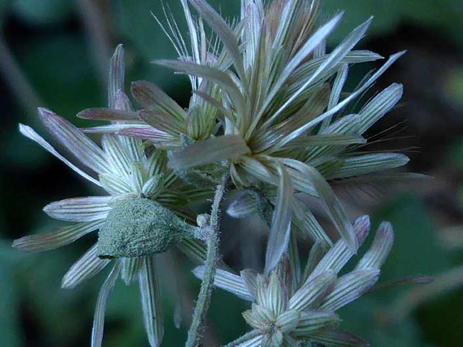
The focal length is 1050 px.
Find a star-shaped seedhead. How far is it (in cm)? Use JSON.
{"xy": [267, 105], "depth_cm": 8.3}
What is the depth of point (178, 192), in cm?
8.5
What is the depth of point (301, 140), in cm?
8.2
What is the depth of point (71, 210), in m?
0.086
